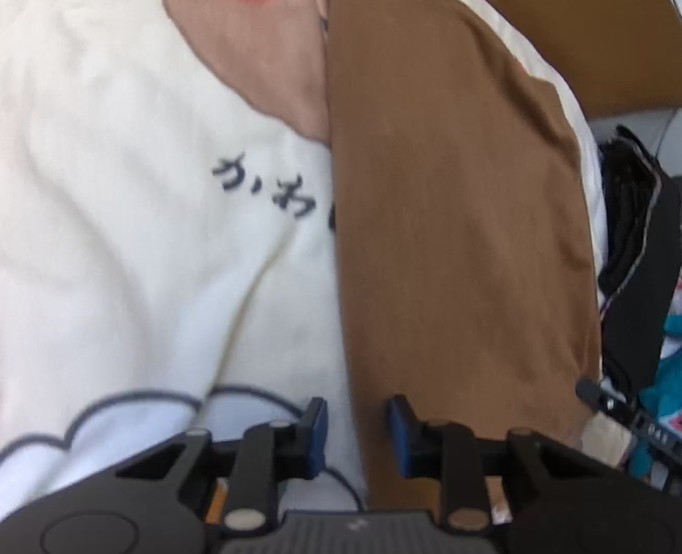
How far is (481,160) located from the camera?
8.85 inches

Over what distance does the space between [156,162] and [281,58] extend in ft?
0.269

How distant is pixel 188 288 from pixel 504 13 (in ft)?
1.523

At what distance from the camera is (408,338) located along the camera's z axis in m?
0.177

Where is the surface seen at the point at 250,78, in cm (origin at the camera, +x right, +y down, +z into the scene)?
(-4.2, -9.3, 15.7)

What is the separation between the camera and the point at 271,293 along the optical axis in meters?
0.152

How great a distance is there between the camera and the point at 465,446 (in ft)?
0.274

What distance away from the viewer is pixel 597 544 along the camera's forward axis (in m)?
0.040

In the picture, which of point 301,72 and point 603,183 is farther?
point 603,183

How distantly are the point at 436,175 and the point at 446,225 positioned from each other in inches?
1.09

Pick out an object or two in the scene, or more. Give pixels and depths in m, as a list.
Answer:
- folded brown garment (454, 221): 0.203 m
- cream printed sheet (77, 159): 0.113 m

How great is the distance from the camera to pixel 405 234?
0.596 ft

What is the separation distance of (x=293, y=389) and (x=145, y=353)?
6.1 cm

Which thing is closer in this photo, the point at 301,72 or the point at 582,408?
the point at 301,72

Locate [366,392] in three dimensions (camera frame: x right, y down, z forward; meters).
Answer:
(0.011, 0.051, 0.164)

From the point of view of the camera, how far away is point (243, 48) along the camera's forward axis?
0.507ft

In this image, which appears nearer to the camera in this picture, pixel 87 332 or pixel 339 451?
pixel 87 332

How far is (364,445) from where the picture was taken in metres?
0.161
